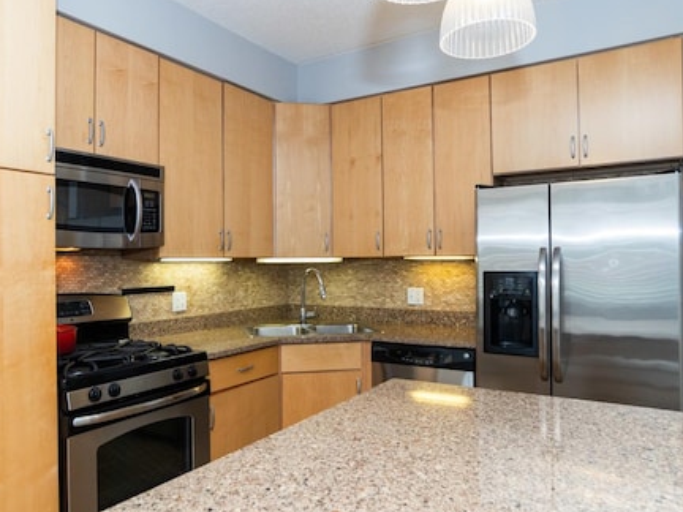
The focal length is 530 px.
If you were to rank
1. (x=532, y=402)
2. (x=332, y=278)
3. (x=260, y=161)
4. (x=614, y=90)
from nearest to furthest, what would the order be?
1. (x=532, y=402)
2. (x=614, y=90)
3. (x=260, y=161)
4. (x=332, y=278)

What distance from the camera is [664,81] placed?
256cm

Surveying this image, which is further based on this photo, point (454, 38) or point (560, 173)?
point (560, 173)

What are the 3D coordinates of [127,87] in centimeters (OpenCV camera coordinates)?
(-99, -78, 236)

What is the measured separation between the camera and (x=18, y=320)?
1.66 metres

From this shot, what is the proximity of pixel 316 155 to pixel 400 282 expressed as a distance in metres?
1.00

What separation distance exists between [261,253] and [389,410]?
6.25 ft

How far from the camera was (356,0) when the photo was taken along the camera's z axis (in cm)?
271

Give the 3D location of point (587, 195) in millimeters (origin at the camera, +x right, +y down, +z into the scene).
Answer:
(1065, -266, 2383)

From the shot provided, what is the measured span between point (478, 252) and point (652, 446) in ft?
5.04

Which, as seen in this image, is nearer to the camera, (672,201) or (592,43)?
(672,201)

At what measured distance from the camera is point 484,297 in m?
2.61

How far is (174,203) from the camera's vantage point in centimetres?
260

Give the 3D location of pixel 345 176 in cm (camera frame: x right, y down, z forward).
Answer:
(2, -50, 333)

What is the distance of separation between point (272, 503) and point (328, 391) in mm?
2067

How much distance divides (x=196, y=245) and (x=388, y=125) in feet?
4.49

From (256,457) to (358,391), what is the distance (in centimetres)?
191

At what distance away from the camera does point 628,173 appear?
273 cm

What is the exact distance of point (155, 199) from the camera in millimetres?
2455

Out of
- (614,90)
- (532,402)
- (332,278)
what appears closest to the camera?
(532,402)

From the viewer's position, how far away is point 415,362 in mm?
2828

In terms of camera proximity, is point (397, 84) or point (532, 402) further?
point (397, 84)

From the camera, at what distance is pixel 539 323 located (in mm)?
2445
